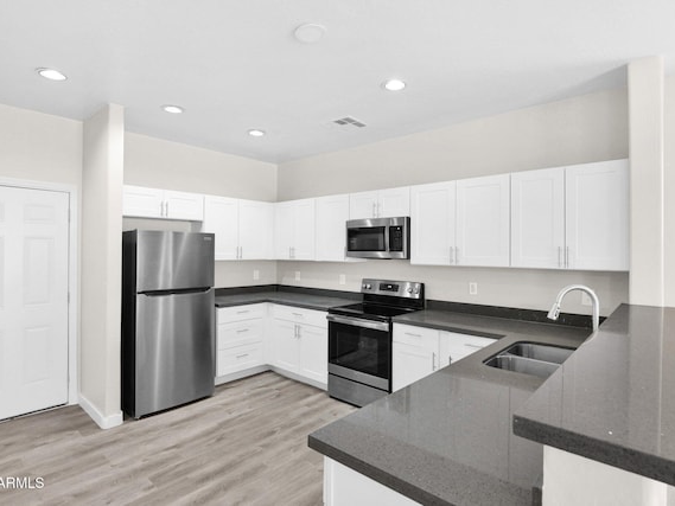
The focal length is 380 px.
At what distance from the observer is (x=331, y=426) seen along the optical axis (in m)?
1.23

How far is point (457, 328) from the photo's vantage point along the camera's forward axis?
2.85 meters

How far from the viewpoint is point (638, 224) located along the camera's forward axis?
234cm

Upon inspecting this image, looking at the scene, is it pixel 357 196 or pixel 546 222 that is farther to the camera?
pixel 357 196

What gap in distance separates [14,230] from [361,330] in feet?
10.2

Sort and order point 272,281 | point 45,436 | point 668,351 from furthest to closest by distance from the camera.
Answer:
point 272,281 → point 45,436 → point 668,351

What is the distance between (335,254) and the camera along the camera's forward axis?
416 cm

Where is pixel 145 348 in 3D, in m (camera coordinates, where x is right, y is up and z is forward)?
(-1.66, -0.83, 3.32)

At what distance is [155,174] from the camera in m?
4.10

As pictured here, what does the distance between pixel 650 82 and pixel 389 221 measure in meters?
2.03

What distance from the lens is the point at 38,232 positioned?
3.38 metres

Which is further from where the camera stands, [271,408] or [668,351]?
[271,408]

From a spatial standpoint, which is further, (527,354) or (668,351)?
(527,354)

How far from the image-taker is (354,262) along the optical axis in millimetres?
4371

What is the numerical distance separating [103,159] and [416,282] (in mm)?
2995

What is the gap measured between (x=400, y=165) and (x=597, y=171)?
1827mm

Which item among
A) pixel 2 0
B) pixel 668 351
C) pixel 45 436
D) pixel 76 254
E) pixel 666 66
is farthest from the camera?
pixel 76 254

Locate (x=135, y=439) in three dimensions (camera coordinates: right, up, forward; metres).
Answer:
(-1.55, -1.43, 2.96)

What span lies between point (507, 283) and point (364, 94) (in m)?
1.94

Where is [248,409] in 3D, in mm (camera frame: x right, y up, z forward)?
(-814, -1432, 3509)

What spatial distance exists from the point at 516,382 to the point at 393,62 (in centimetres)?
195

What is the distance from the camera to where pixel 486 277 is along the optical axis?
3342 millimetres

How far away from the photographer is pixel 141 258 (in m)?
3.29
